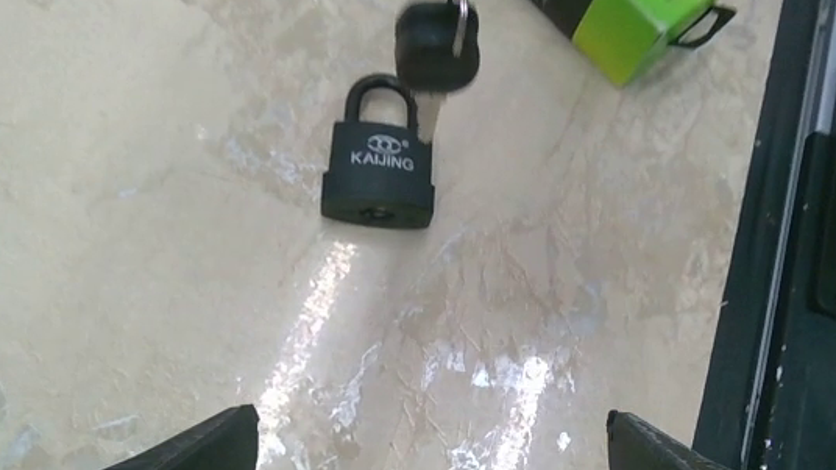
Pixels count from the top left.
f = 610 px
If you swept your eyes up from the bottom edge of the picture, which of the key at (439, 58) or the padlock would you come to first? the padlock
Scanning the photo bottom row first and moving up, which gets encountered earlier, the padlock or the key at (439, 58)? the padlock
